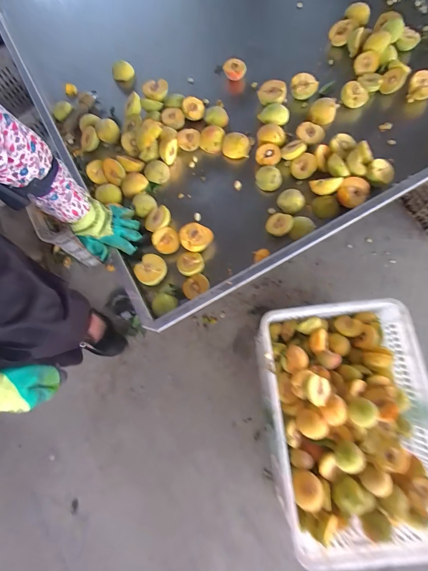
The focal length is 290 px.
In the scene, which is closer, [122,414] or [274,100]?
[274,100]

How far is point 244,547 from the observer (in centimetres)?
84.5

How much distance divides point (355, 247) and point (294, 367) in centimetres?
57.0

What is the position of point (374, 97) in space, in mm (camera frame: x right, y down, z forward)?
(413, -484, 739)

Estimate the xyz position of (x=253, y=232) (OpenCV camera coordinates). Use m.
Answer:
(0.094, -0.126, 0.695)

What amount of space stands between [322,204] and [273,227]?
0.422 ft

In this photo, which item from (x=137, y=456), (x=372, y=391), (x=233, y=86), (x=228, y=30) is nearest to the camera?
(x=372, y=391)

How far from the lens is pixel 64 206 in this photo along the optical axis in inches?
19.27

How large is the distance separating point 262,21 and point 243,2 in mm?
149

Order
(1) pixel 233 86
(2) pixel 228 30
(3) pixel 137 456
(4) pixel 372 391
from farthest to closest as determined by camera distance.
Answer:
(2) pixel 228 30
(3) pixel 137 456
(1) pixel 233 86
(4) pixel 372 391

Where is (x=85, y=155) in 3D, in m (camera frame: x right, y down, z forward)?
(-0.329, -0.334, 0.749)

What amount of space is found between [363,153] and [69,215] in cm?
62.3

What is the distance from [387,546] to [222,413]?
0.48 m

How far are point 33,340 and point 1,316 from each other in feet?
0.18

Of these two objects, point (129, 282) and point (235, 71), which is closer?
point (129, 282)

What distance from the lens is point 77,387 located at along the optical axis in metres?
0.99

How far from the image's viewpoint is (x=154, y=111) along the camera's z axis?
29.46 inches

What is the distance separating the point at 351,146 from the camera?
67.5 cm

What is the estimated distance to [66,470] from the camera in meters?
0.93

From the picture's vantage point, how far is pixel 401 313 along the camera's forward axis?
729 millimetres

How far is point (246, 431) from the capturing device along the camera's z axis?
0.91m

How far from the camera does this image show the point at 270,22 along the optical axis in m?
0.96
